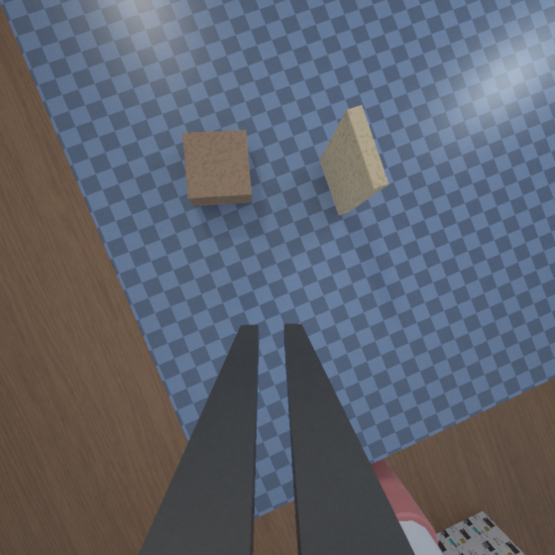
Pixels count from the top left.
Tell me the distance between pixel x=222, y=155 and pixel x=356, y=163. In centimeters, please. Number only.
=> 14.8
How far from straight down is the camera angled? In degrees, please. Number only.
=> 4
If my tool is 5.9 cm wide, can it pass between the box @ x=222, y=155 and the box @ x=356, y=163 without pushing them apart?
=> Yes.
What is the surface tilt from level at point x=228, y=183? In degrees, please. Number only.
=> 0
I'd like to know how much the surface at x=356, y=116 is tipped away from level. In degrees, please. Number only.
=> 1
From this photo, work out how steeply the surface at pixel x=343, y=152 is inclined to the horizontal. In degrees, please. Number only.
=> 90
